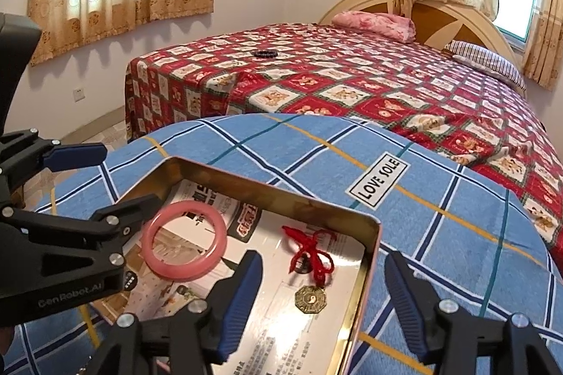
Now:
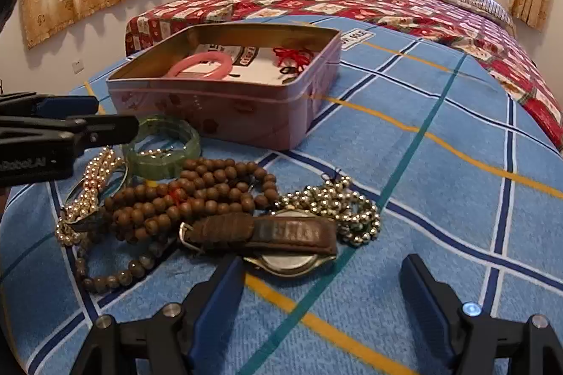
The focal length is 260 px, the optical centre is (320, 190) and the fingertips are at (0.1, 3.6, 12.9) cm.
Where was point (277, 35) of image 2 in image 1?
[288, 197]
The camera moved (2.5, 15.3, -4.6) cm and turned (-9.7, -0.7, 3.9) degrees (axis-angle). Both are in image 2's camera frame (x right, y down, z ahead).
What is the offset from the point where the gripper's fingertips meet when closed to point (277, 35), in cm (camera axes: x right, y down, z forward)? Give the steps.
Same point in image 1: (288, 197)
Lens distortion: too large to triangulate
Depth by eye ≈ 25.5 cm
Right of the camera ≈ -4.9 cm
Down from the camera ≈ -17.6 cm
Offset = (right, down, depth) − fingertips = (-4.9, -17.6, 25.5) − (0.1, 3.6, 12.9) = (-5.0, -21.2, 12.6) cm
Between the fingers? no
